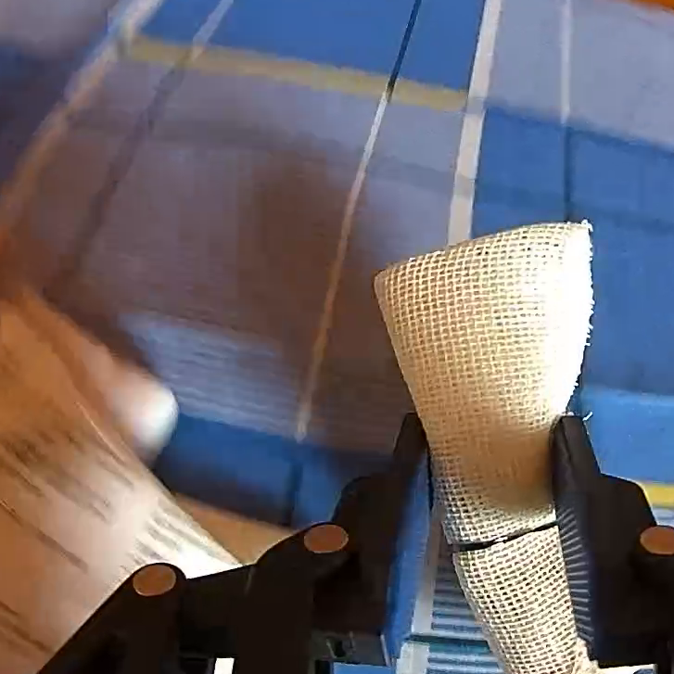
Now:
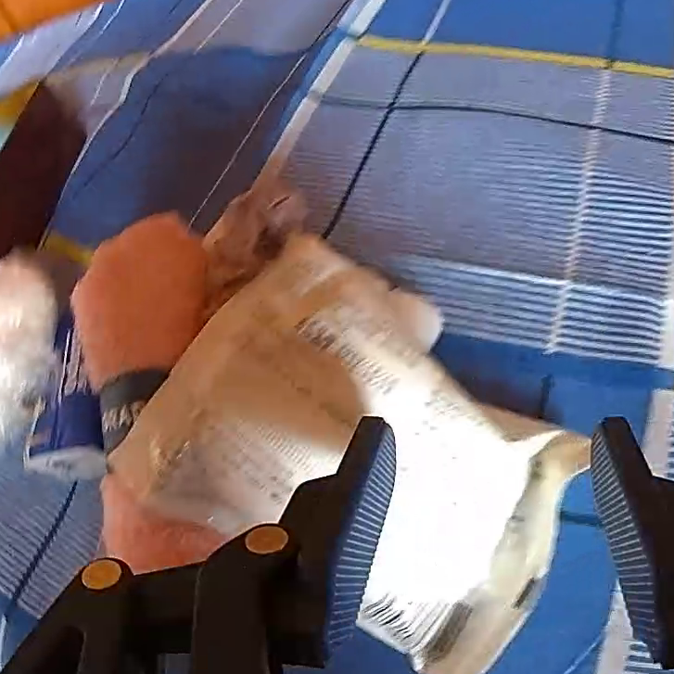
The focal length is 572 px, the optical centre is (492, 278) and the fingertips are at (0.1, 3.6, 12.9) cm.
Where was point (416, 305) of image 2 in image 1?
[144, 382]
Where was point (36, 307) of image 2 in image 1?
out of view
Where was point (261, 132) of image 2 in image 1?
[11, 152]
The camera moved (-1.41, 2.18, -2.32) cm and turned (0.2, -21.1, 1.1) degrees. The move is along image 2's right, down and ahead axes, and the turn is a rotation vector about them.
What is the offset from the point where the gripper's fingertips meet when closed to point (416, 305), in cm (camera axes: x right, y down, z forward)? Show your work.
Same point in image 1: (144, 382)
Lens distortion: too large to triangulate
Estimated depth ≈ 17.2 cm
Right of the camera = (x − centre x) × depth / focal length = (416 − 492) × 17.2 / 572 = -2.3 cm
Down from the camera = (y − centre y) × depth / focal length = (305 − 278) × 17.2 / 572 = 0.8 cm
Offset = (right, down, depth) − fingertips = (-2.3, 0.8, 17.2) − (0.1, 3.6, 12.9) = (-2.4, -2.8, 4.3) cm
Would the fingertips close on that exact spot? no
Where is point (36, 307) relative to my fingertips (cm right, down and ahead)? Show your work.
Same point in image 1: out of view, so can't triangulate
Estimated depth ≈ 16.3 cm
Right of the camera ≈ -17.0 cm
Down from the camera ≈ 1.1 cm
Offset = (right, down, depth) − fingertips = (-17.0, 1.1, 16.3) − (0.1, 3.6, 12.9) = (-17.1, -2.5, 3.4) cm
Would the fingertips close on that exact spot? no
